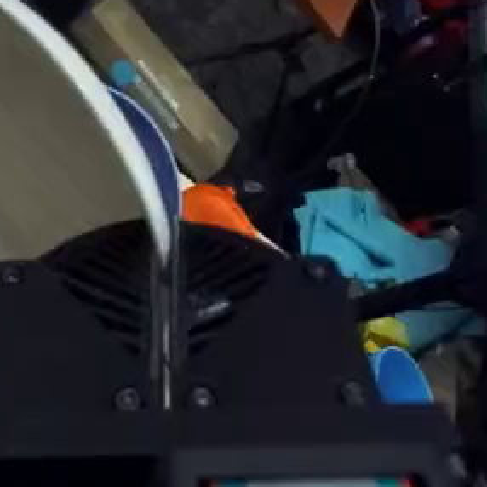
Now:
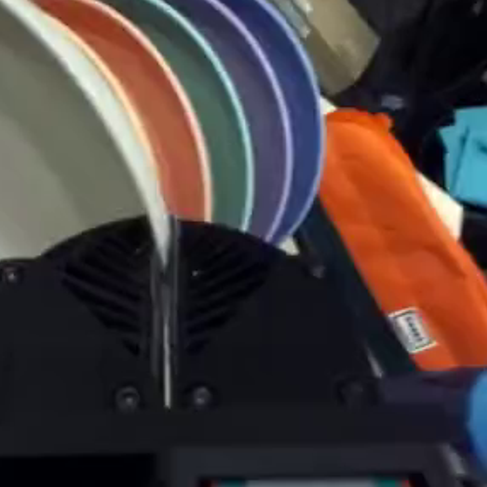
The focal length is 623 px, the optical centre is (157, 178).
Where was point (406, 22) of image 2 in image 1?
[259, 118]
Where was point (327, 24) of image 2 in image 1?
[193, 119]
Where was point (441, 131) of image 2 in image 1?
[295, 211]
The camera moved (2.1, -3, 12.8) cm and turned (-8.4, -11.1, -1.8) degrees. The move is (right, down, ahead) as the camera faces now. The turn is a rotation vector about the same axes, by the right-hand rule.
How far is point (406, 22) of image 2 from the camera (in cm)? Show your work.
In image 1: (259, 118)
Lens distortion: small
With the camera's turn undone = (259, 118) rotated by (8.4, 11.1, 1.8) degrees = (397, 23)
Parallax in x = 397 − 406 = -9 px, too small to triangulate
Depth ≈ 223.0 cm
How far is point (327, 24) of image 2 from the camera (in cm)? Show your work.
In image 1: (193, 119)
Lens distortion: small
With the camera's turn undone = (193, 119) rotated by (8.4, 11.1, 1.8) degrees = (323, 24)
Parallax in x = 323 − 327 = -4 px, too small to triangulate
Depth ≈ 177.2 cm
